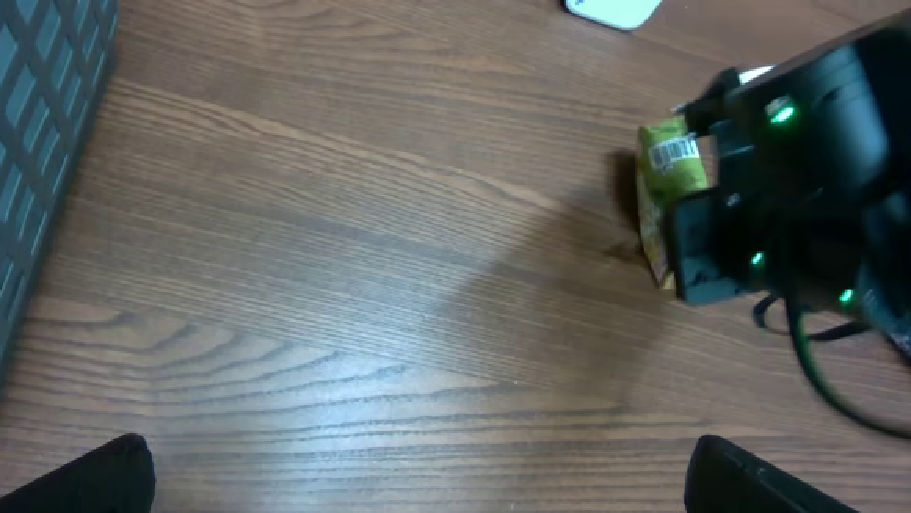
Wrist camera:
Input: Measure the gap from the fingertips to the green packet near (668, 162). I need it in cm. Reply in plain English.
Output: 38.1 cm, roughly.
